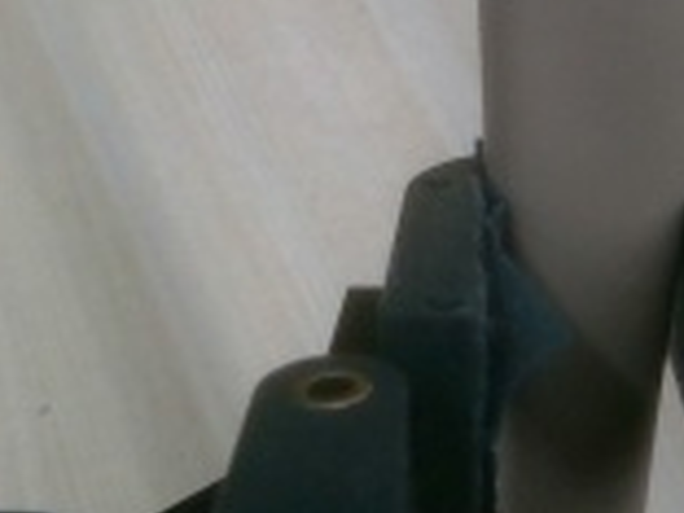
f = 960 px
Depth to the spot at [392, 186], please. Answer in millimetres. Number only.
242

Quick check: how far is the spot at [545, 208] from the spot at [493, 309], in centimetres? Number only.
1.2

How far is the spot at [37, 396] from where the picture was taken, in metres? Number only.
0.223

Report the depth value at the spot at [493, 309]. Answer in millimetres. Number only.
83

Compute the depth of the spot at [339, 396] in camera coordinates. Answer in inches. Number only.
2.9

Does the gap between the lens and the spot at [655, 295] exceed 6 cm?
Yes

